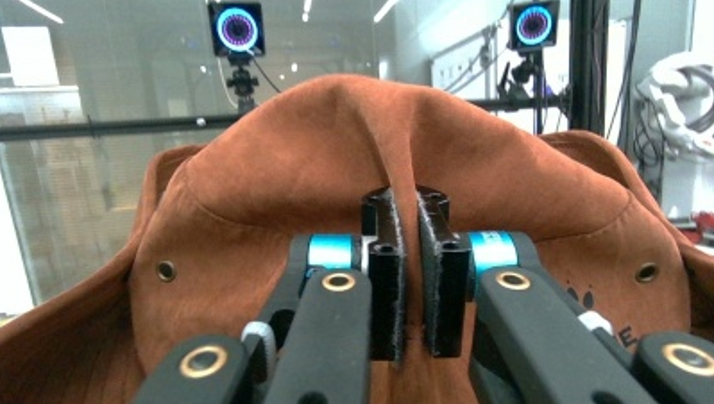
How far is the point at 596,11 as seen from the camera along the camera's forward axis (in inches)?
48.25

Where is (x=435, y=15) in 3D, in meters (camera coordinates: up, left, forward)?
(1.210, -0.510, 2.512)

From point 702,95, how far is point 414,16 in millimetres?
1959

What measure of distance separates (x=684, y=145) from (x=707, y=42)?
1391 millimetres

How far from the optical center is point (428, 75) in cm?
258.1

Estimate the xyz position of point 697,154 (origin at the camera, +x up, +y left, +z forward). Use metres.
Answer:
(0.299, -2.143, 2.411)

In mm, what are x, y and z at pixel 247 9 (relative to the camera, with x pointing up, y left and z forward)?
(470, 266, 952)

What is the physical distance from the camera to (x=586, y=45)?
1238mm

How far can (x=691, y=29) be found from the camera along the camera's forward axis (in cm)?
314.6

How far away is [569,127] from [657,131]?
5.600ft

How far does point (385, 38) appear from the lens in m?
2.477

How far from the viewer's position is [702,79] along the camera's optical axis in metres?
2.517

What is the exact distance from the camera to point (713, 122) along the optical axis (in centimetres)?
244.2

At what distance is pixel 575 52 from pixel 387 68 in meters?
1.405

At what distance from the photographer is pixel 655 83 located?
246.7cm

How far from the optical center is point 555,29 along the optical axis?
112.3 cm
